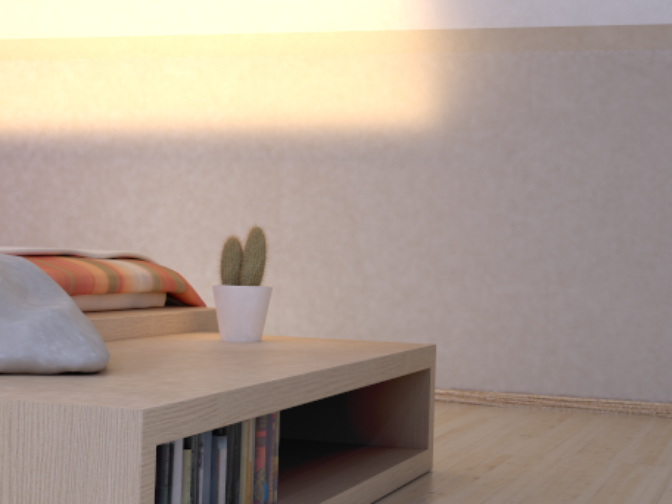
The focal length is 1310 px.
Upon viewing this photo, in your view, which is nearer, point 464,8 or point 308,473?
point 308,473

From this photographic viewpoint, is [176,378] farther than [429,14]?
No

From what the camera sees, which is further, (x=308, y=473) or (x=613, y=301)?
(x=613, y=301)

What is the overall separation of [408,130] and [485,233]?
1.52 ft

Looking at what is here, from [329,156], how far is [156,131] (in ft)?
2.32

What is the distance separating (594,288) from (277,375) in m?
2.35

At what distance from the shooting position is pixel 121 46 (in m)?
5.01

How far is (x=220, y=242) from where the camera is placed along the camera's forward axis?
4.90 m

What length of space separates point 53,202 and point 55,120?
0.32m

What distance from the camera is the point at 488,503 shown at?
9.11 ft

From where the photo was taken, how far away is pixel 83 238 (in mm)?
5098

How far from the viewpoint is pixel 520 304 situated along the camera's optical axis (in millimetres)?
4517

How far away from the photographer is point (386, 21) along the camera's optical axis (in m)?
4.59

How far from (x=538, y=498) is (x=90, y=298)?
1.15m

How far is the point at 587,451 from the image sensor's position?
11.6ft

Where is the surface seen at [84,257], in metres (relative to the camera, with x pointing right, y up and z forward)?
(-0.63, -0.01, 3.31)

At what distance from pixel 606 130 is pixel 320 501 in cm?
236

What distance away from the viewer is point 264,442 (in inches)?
92.8

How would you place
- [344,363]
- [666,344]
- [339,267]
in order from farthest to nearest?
[339,267]
[666,344]
[344,363]

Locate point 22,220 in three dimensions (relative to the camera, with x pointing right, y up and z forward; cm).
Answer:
(-123, 13, 519)

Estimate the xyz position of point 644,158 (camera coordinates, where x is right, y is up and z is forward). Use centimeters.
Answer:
(104, 32, 438)

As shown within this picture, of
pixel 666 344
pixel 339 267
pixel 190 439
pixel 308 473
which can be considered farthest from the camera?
pixel 339 267

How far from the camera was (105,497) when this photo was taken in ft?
5.87
